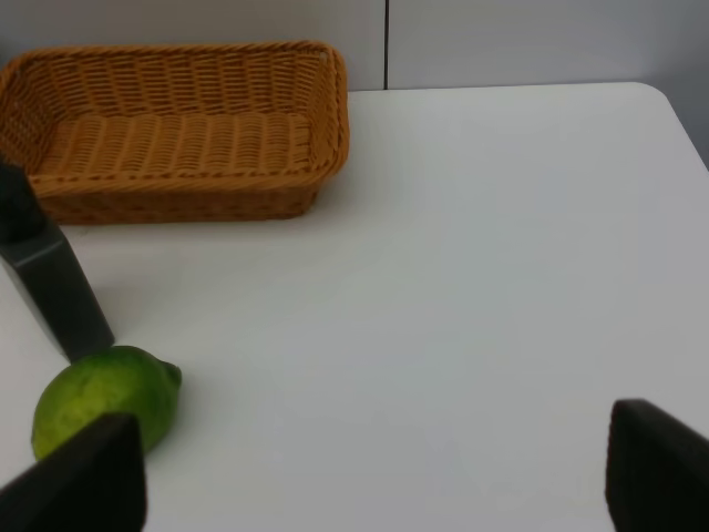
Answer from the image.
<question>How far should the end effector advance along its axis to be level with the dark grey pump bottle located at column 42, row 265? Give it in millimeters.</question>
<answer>253 mm</answer>
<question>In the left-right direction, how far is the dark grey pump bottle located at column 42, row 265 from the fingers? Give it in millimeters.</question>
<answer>179 mm left</answer>
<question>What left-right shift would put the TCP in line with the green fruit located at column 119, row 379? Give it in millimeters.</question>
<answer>132 mm left</answer>
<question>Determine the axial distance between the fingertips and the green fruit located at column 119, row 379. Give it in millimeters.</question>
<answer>218 mm</answer>
